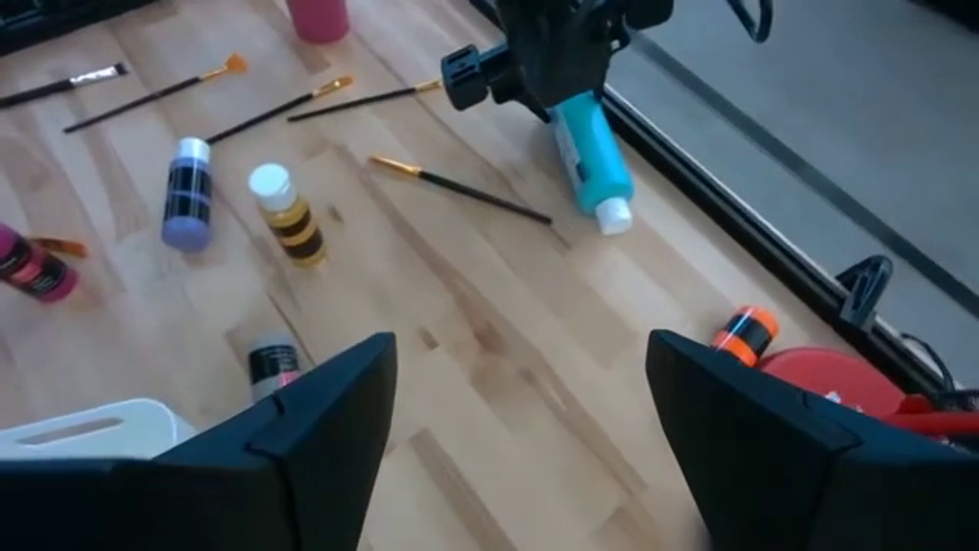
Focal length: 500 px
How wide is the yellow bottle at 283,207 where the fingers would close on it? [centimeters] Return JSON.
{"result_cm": 3.0}
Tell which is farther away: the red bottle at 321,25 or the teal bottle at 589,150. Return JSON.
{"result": "red bottle"}
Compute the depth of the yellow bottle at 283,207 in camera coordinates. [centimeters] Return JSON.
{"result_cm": 34.8}
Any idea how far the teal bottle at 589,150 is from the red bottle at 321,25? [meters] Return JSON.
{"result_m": 0.318}
